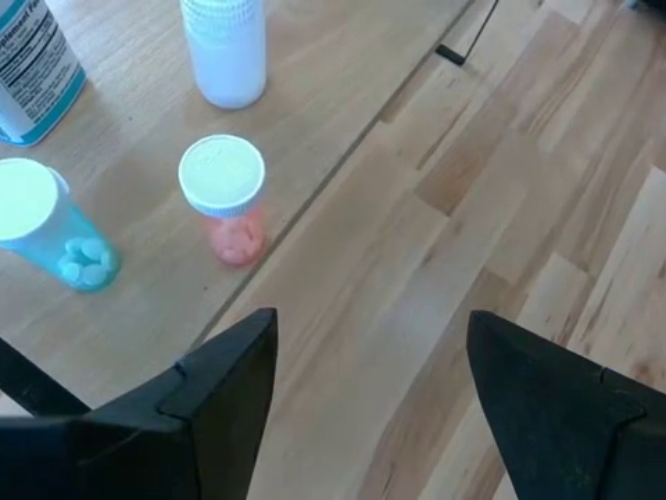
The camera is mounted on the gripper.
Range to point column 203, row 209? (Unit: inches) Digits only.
5.5
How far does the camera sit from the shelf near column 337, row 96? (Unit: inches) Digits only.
9.1
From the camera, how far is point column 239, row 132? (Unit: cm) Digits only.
21.7
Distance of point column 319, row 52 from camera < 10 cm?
No.
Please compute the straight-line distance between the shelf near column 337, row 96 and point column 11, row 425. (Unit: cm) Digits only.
21.8
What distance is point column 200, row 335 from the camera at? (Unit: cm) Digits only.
18.4
